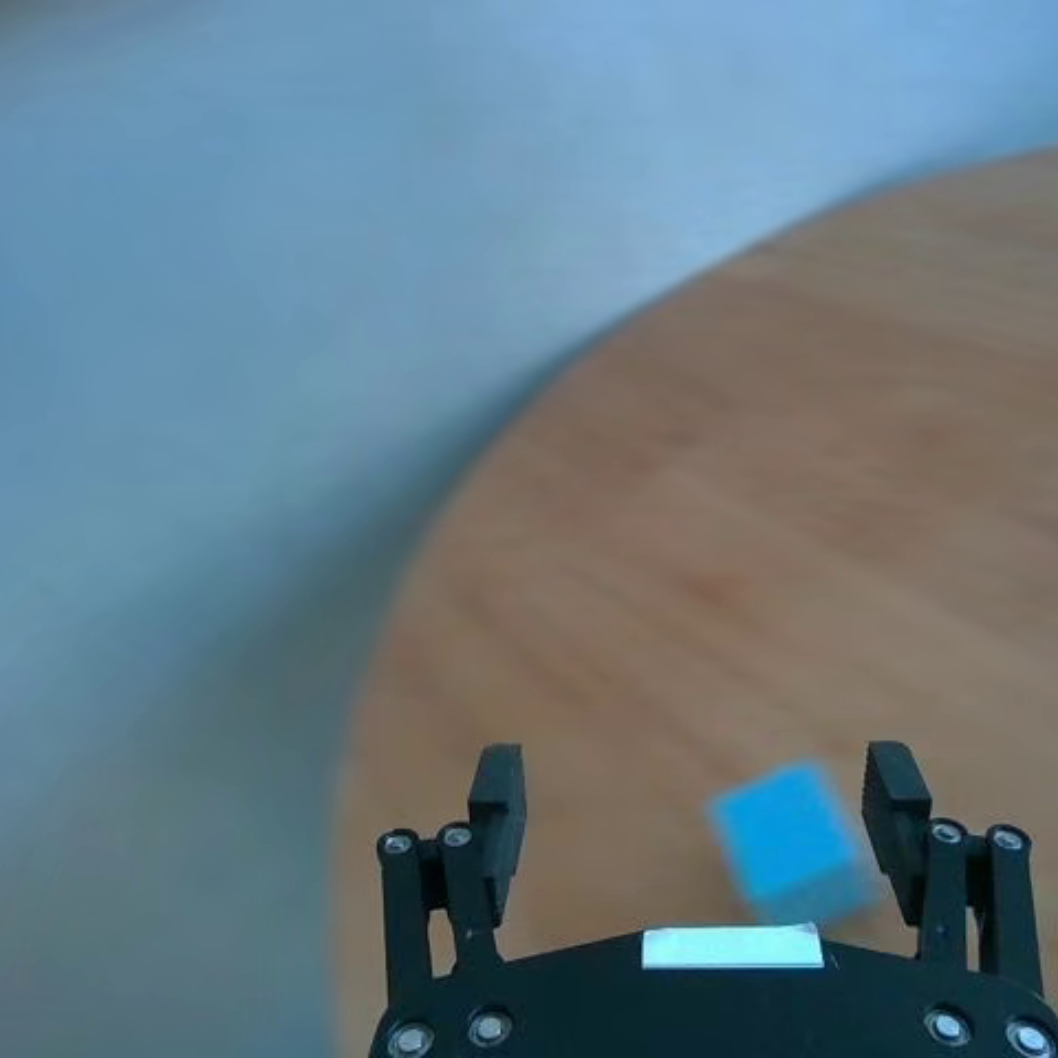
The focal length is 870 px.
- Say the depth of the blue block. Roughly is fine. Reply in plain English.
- The depth at the blue block is 218 mm.
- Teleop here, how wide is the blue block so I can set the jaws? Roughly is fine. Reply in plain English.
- Edge to edge, the blue block spans 31 mm.
